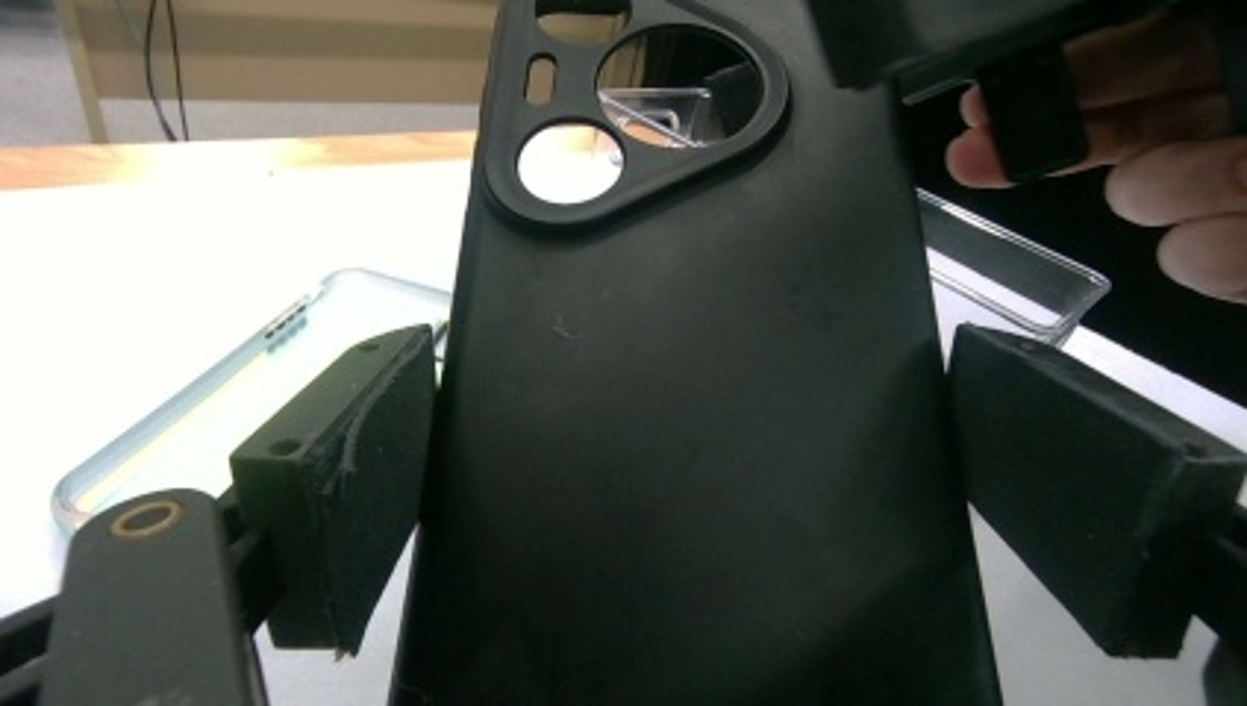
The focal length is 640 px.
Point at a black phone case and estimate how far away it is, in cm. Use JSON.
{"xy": [698, 548], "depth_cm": 7.5}
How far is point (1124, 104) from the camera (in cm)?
14.7
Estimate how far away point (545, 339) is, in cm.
8.5
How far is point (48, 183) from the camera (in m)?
0.335
